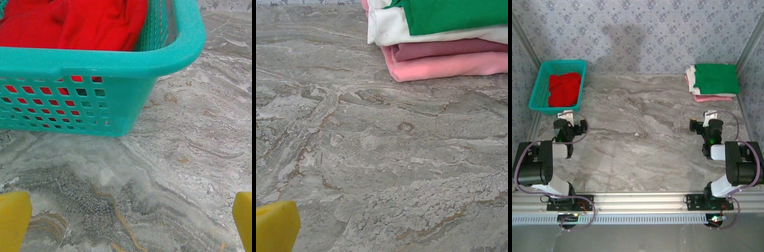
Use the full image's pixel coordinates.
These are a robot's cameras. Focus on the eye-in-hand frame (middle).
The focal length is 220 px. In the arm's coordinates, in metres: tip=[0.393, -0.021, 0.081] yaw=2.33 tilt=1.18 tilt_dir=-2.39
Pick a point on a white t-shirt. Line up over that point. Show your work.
White t-shirt: at (389, 28)
Spot straight below the gripper: (407, 249)
Gap right in the picture ≈ -0.016 m
Gap up in the picture ≈ 0.186 m
Picture right, in the arm's axes = (cos(yaw), sin(yaw)) = (cos(2.33), sin(2.33)) = (-0.688, 0.725)
Picture up, in the arm's axes = (-sin(yaw), cos(yaw)) = (-0.725, -0.688)
Move = gap right · picture right + gap up · picture up = -0.016 · (-0.688, 0.725) + 0.186 · (-0.725, -0.688) = (-0.124, -0.140) m
New position = tip + move = (0.393, -0.021) + (-0.124, -0.140) = (0.269, -0.161) m
Distance to move = √((-0.124)² + (-0.140)²) = 0.187 m
Lined up before moving (within 0.02 m)? 0.187 ≥ 0.02, so no
